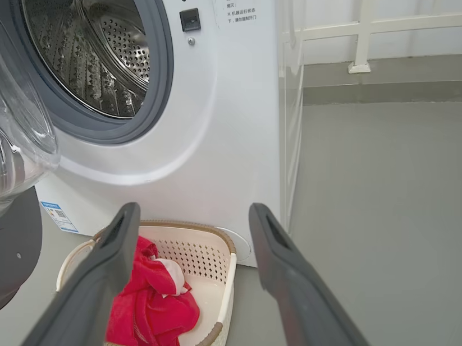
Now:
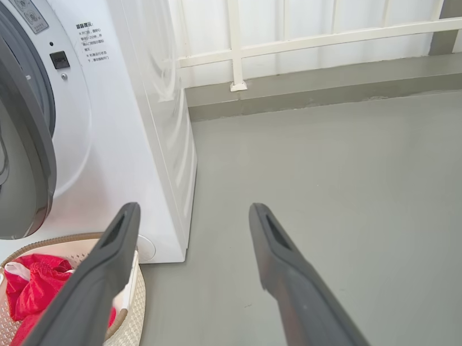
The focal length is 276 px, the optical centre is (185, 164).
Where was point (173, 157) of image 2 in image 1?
[290, 149]
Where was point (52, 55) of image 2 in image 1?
[182, 14]
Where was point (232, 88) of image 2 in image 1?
[351, 69]
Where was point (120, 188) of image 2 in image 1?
[231, 178]
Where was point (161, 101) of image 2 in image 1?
[291, 77]
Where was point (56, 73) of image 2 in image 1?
[182, 37]
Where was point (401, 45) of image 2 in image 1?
out of view
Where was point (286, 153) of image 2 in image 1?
[420, 157]
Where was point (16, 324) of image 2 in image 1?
hidden
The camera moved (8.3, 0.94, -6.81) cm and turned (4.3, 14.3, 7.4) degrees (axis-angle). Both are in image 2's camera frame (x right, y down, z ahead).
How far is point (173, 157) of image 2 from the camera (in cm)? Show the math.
Same point in image 1: (290, 149)
Lens distortion: small
With the camera's turn undone = (290, 149) rotated by (-4.3, -14.3, -7.4) degrees = (215, 162)
Parallax in x = 215 − 173 = 42 px
Pixels from centre = 215 − 185 = 30 px
Depth = (focal length × move right − pixels from centre × move ahead) / parallax = (276 × 8.3 − 30 × (-6.81)) / 42 = (2290.8 − (-204.3)) / 42 = 2495.1 / 42 = 59.4 cm
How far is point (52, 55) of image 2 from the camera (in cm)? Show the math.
Same point in image 1: (182, 14)
Lens distortion: small
With the camera's turn undone = (182, 14) rotated by (-4.3, -14.3, -7.4) degrees = (95, 40)
Parallax in x = 95 − 52 = 43 px
Pixels from centre = 95 − 185 = -90 px
Depth = (focal length × move right − pixels from centre × move ahead) / parallax = (276 × 8.3 − (-90) × (-6.81)) / 43 = (2290.8 − 612.9) / 43 = 1677.9 / 43 = 39.0 cm
